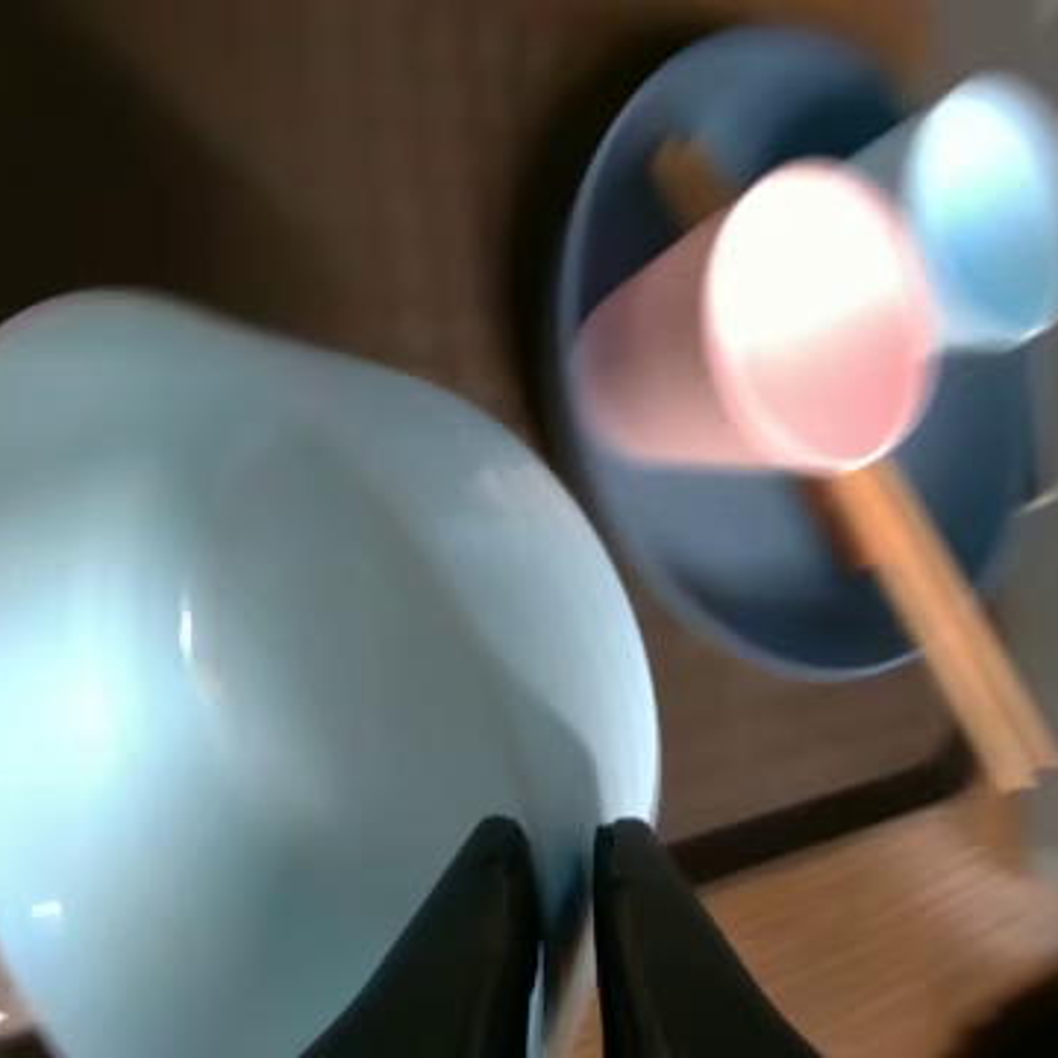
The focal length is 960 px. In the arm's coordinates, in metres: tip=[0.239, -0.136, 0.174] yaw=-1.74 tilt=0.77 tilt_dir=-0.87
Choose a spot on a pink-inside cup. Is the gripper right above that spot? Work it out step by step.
Pink-inside cup: pixel (756, 351)
Spot straight below the gripper: (188, 719)
Error right in the picture: about 0.112 m
Error up in the picture: about 0.093 m
Picture right, in the arm's axes = (cos(yaw), sin(yaw)) = (cos(-1.74), sin(-1.74)) = (-0.168, -0.986)
Picture up, in the arm's axes = (-sin(yaw), cos(yaw)) = (0.986, -0.168)
Move = error right * picture right + error up * picture up = 0.112 * (-0.168, -0.986) + 0.093 * (0.986, -0.168) = (0.073, -0.126) m
Target = tip + move = (0.239, -0.136) + (0.073, -0.126) = (0.312, -0.262) m
Length of the move = sqrt(0.073^2 + (-0.126)^2) = 0.146 m
Lined up (within 0.02 m)? 0.146 >= 0.02, so no
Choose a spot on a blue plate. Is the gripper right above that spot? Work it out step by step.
Blue plate: pixel (768, 92)
Spot straight below the gripper: (188, 719)
Error right in the picture: about 0.163 m
Error up in the picture: about 0.201 m
Picture right, in the arm's axes = (cos(yaw), sin(yaw)) = (cos(-1.74), sin(-1.74)) = (-0.168, -0.986)
Picture up, in the arm's axes = (-sin(yaw), cos(yaw)) = (0.986, -0.168)
Move = error right * picture right + error up * picture up = 0.163 * (-0.168, -0.986) + 0.201 * (0.986, -0.168) = (0.171, -0.194) m
Target = tip + move = (0.239, -0.136) + (0.171, -0.194) = (0.410, -0.330) m
Length of the move = sqrt(0.171^2 + (-0.194)^2) = 0.259 m
Lined up (within 0.02 m)? 0.259 >= 0.02, so no
